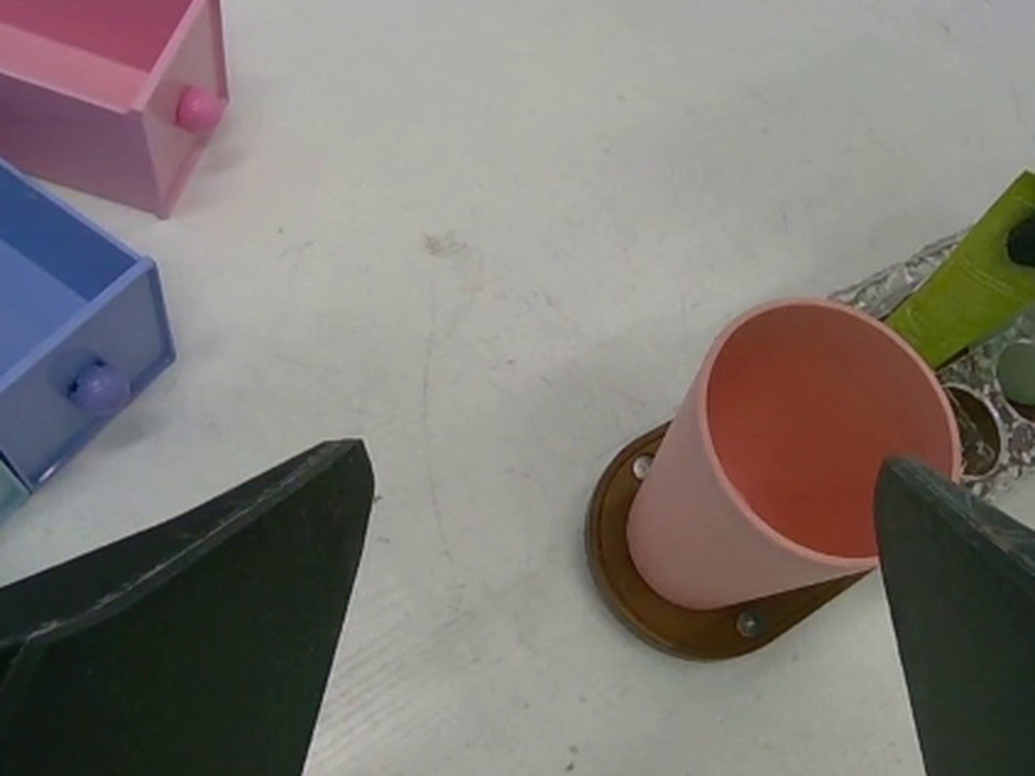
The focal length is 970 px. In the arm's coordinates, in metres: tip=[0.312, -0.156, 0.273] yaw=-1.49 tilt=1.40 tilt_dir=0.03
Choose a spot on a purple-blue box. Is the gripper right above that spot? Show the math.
Purple-blue box: at (11, 307)
Spot straight below the gripper: (443, 715)
Error right in the picture ≈ -0.188 m
Error up in the picture ≈ 0.140 m
Picture right, in the arm's axes = (cos(yaw), sin(yaw)) = (cos(-1.49), sin(-1.49)) = (0.081, -0.997)
Picture up, in the arm's axes = (-sin(yaw), cos(yaw)) = (0.997, 0.081)
Move = error right × picture right + error up × picture up = -0.188 × (0.081, -0.997) + 0.140 × (0.997, 0.081) = (0.124, 0.199) m
Target = tip + move = (0.312, -0.156) + (0.124, 0.199) = (0.436, 0.043) m
Distance to move = √(0.124² + 0.199²) = 0.234 m
Lined up (within 0.02 m)? 0.234 ≥ 0.02, so no
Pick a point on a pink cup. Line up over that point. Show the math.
Pink cup: at (811, 392)
Spot straight below the gripper: (443, 715)
Error right in the picture ≈ 0.106 m
Error up in the picture ≈ 0.100 m
Picture right, in the arm's axes = (cos(yaw), sin(yaw)) = (cos(-1.49), sin(-1.49)) = (0.081, -0.997)
Picture up, in the arm's axes = (-sin(yaw), cos(yaw)) = (0.997, 0.081)
Move = error right × picture right + error up × picture up = 0.106 × (0.081, -0.997) + 0.100 × (0.997, 0.081) = (0.108, -0.098) m
Target = tip + move = (0.312, -0.156) + (0.108, -0.098) = (0.420, -0.254) m
Distance to move = √(0.108² + (-0.098)²) = 0.146 m
Lined up to begin with (within 0.02 m)? 0.146 ≥ 0.02, so no
